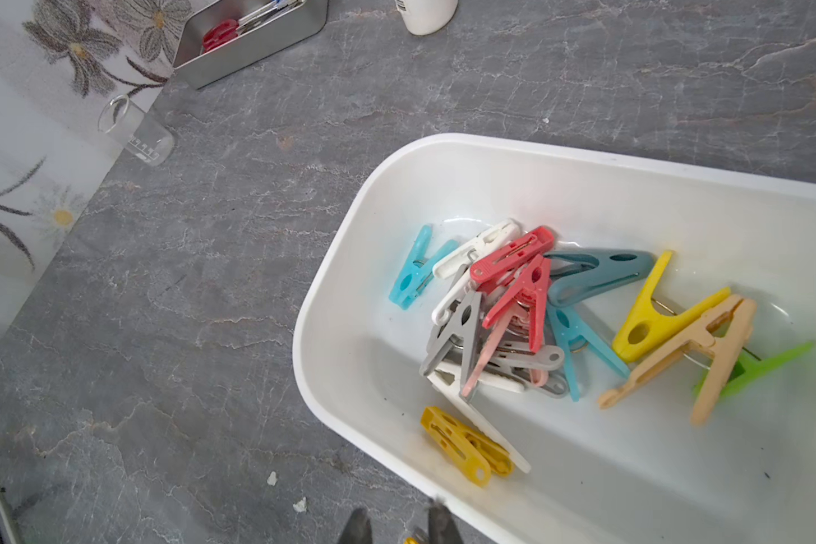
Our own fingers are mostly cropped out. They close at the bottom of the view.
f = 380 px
- How far must the arm move sideways so the gripper is aligned with the storage box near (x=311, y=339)? Answer in centimeters. Spell it out.
- five centimetres to the left
- How far ahead of the fingertips is the storage box, measured along the gripper's pointing direction? Answer in centimeters. Spell it out.
- twelve centimetres
